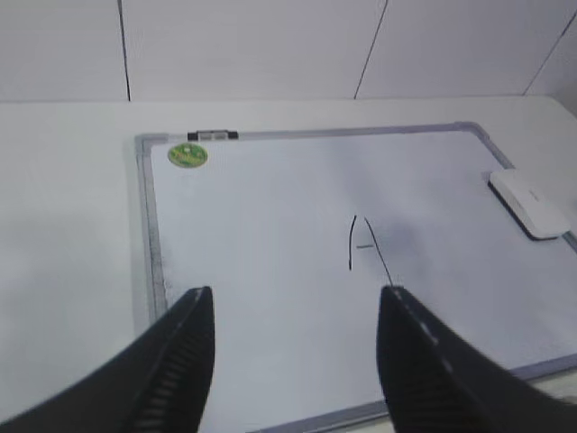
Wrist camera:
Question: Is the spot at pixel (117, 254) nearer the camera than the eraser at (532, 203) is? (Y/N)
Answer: Y

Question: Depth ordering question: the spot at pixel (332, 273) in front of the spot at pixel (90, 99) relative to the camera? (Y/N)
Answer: Y

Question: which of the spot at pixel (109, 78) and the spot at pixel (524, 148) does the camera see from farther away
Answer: the spot at pixel (524, 148)

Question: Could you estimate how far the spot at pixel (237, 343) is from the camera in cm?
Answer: 45.0 cm

